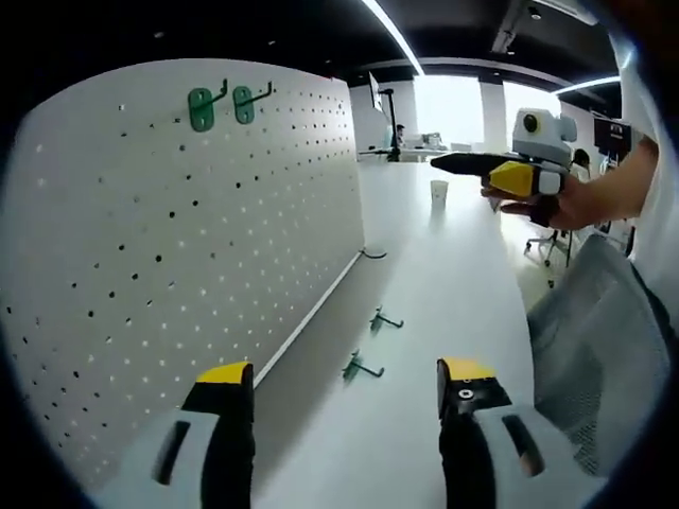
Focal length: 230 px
far object pixel (214,237) vs pixel (425,320): pixel (425,320)
farther from camera (pixel (215,227) vs pixel (154,286)): pixel (215,227)
larger camera distance pixel (234,310) or pixel (458,95): pixel (458,95)
pixel (480,235) depth estimate (mm): 521
3D dist pixel (425,320) to pixel (480,235) (mm): 353
